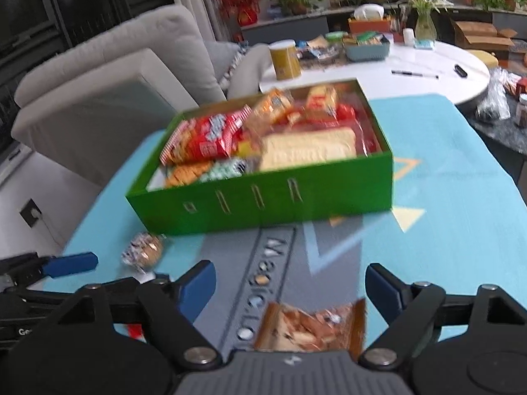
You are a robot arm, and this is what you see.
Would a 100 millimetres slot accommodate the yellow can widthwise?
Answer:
Yes.
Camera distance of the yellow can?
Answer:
885 millimetres.
